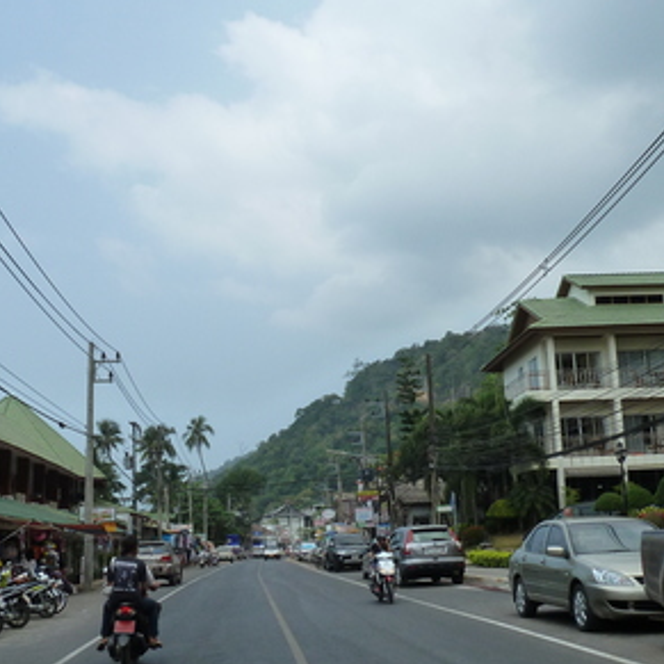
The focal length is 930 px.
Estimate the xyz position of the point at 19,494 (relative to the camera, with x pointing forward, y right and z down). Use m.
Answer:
(48.16, -16.50, 8.55)

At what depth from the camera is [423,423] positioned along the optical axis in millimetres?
64787

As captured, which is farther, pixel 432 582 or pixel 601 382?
pixel 601 382

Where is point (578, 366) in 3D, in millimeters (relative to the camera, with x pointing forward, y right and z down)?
(49853, 12908, 1839)

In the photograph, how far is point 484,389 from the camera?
182 ft

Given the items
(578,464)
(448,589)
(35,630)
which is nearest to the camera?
(35,630)

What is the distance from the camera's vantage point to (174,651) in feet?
43.0

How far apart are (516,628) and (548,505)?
34.1m

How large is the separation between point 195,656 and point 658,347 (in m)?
41.4

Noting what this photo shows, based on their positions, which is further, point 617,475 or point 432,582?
point 617,475

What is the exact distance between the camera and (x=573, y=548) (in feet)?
46.6

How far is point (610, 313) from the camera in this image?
50199 mm

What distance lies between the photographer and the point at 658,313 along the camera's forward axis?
50.4m

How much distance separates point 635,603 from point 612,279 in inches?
1660

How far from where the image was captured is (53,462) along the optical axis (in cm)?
5076

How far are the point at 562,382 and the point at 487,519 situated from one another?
29.2 ft

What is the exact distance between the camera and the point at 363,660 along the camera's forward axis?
11.1 metres

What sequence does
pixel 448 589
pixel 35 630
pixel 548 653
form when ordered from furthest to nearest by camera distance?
1. pixel 448 589
2. pixel 35 630
3. pixel 548 653

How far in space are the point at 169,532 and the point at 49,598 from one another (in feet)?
176

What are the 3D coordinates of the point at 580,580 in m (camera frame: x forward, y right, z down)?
(13.40, 3.54, 3.56)

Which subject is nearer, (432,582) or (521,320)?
(432,582)

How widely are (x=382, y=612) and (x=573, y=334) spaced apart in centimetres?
3380

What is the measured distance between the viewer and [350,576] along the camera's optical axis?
39079 mm
